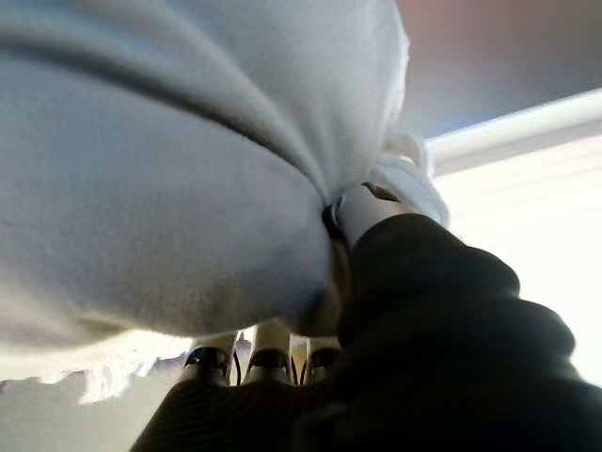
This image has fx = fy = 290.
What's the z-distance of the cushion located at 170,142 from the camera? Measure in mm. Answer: Estimated at 64 mm.
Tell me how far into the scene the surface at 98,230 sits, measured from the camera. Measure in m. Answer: It's about 0.061 m away.
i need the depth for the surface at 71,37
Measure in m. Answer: 0.055 m or so.
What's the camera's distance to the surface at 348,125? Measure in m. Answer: Maybe 0.092 m.
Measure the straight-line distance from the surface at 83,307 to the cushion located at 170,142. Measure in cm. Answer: Approximately 4.1 cm.
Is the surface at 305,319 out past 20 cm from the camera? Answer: No.
